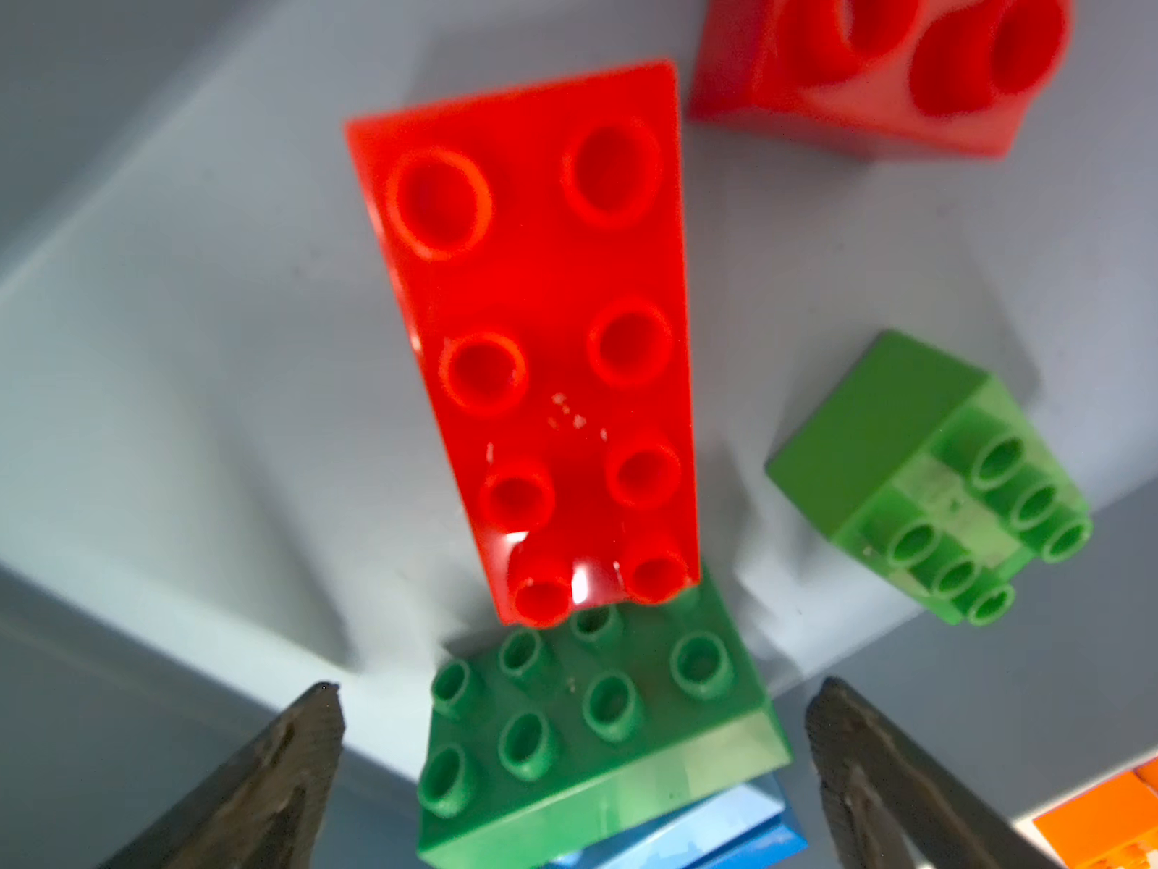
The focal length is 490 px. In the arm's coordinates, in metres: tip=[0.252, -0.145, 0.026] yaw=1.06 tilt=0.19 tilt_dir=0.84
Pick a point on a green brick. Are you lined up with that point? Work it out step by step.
Green brick: pixel (592, 753)
Going straight down, the gripper lands at: (581, 703)
Offset right in the picture ≈ 0.000 m
Offset up in the picture ≈ 0.004 m
Picture right, in the arm's axes = (cos(yaw), sin(yaw)) = (cos(1.06), sin(1.06)) = (0.489, 0.872)
Picture up, in the arm's axes = (-sin(yaw), cos(yaw)) = (-0.872, 0.489)
Move = offset right * picture right + offset up * picture up = 0.000 * (0.489, 0.872) + 0.004 * (-0.872, 0.489) = (-0.003, 0.002) m
New position = tip + move = (0.252, -0.145) + (-0.003, 0.002) = (0.249, -0.143) m
Distance to move = sqrt((-0.003)^2 + 0.002^2) = 0.004 m
Lined up (within 0.02 m)? 0.004 < 0.02, so yes
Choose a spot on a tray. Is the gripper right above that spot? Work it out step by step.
Tray: pixel (121, 376)
Going straight down, the gripper lands at: (581, 703)
Offset right in the picture ≈ -0.063 m
Offset up in the picture ≈ 0.063 m
Picture right, in the arm's axes = (cos(yaw), sin(yaw)) = (cos(1.06), sin(1.06)) = (0.489, 0.872)
Picture up, in the arm's axes = (-sin(yaw), cos(yaw)) = (-0.872, 0.489)
Move = offset right * picture right + offset up * picture up = -0.063 * (0.489, 0.872) + 0.063 * (-0.872, 0.489) = (-0.086, -0.024) m
New position = tip + move = (0.252, -0.145) + (-0.086, -0.024) = (0.166, -0.169) m
Distance to move = sqrt((-0.086)^2 + (-0.024)^2) = 0.089 m
Lined up (within 0.02 m)? 0.089 >= 0.02, so no
